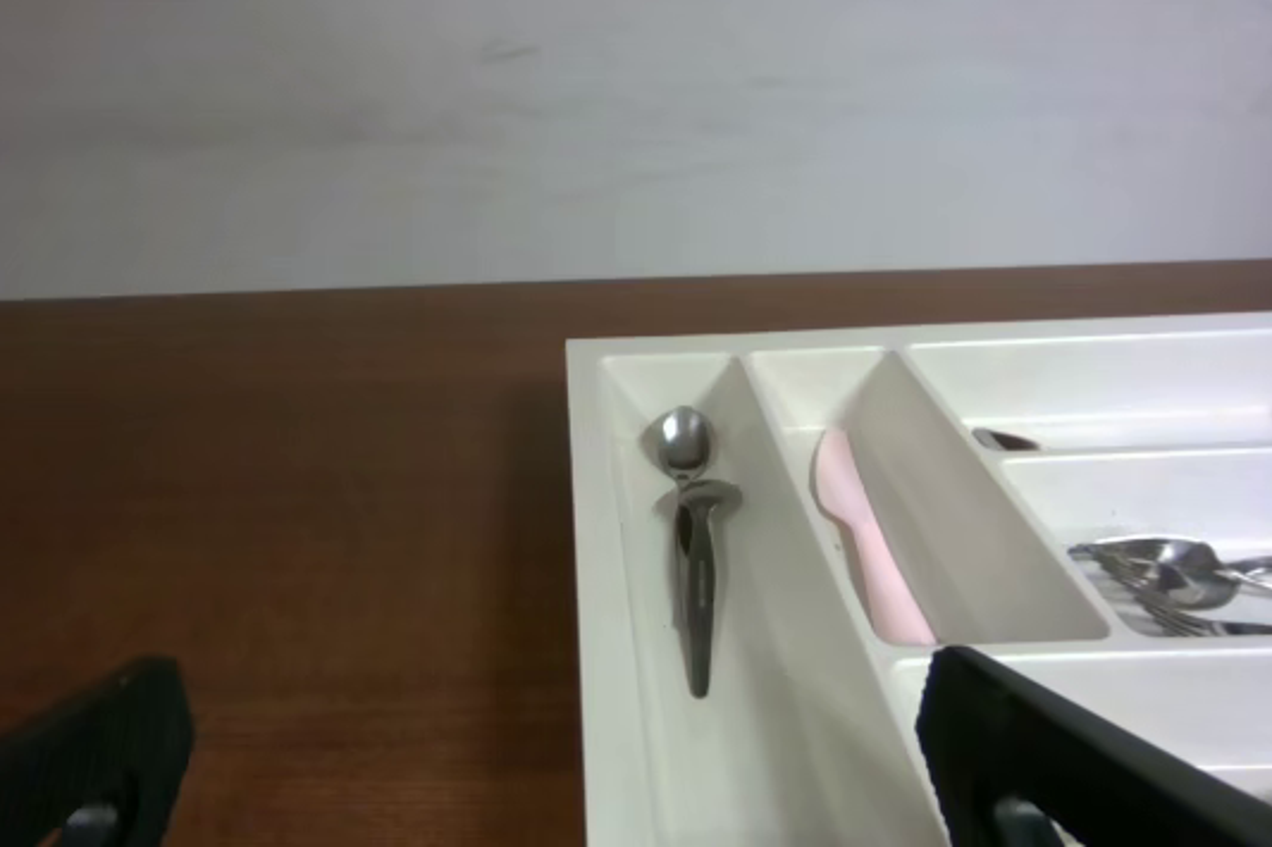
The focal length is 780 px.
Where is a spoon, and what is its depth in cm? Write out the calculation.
Location: (1175, 564)
Edges: (1195, 540), (1195, 607)
Size in the image = 607 - 540 = 67 px
Real size ≈ 2.8 cm
Distance from the camera = focal length * real size / size in the image = 780 * 2.8 / 67 = 32.6 cm
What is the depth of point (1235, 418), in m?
0.420
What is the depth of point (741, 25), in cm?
53.2
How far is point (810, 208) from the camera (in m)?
0.595
